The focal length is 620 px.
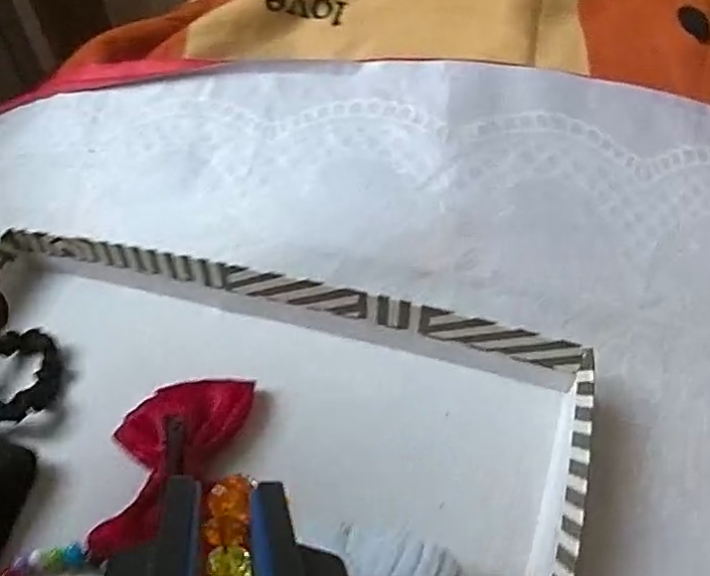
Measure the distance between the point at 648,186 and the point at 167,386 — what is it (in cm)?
27.6

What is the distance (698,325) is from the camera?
294mm

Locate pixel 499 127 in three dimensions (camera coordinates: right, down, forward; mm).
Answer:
(82, -88, 329)

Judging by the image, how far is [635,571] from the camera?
0.756 ft

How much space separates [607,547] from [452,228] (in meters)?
0.172

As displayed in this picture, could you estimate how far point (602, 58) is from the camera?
13.34 inches

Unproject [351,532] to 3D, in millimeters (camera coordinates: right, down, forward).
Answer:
(1, 90, 217)

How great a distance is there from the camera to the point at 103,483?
259 millimetres

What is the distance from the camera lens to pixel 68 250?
1.070 feet

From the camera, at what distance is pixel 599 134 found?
1.055ft

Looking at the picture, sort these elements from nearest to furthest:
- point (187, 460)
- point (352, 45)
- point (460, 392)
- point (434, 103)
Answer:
point (187, 460) → point (460, 392) → point (434, 103) → point (352, 45)

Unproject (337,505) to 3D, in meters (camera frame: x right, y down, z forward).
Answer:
(-0.005, 0.093, 0.254)

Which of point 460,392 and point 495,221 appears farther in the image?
point 495,221

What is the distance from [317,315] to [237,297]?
4.3 cm

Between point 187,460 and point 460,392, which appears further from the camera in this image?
point 460,392

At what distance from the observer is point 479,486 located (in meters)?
0.259

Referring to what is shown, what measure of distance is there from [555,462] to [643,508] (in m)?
0.049

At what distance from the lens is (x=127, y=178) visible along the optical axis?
0.356m

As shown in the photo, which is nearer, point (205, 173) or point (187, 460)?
point (187, 460)

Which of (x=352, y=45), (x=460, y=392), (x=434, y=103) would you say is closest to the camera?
(x=460, y=392)

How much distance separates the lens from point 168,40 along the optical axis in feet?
1.290

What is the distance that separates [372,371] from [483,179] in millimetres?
117

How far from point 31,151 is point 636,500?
1.375 ft
